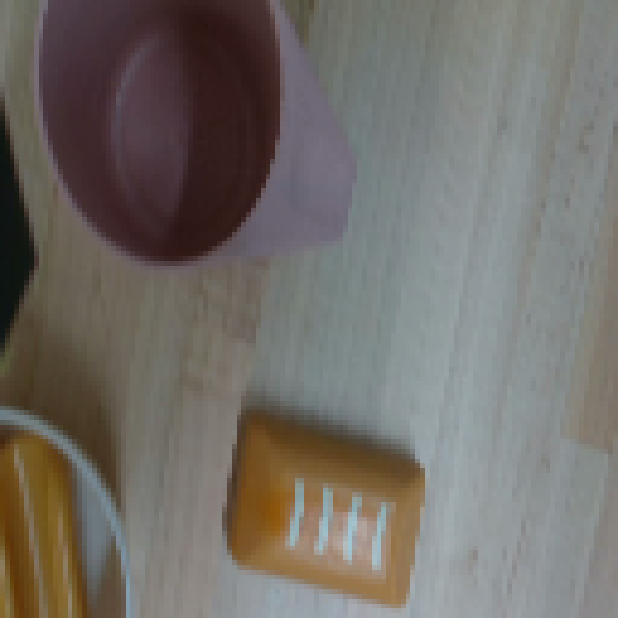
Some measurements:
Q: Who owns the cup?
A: I can't tell from the photo who owns the cup.
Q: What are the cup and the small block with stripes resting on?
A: They are resting on a wooden surface.
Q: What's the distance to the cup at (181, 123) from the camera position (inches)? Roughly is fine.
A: 11 in
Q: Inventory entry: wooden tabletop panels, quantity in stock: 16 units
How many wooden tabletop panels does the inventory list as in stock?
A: The inventory lists 16 units in stock.
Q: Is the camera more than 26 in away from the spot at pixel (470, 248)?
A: no
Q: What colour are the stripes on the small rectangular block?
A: White
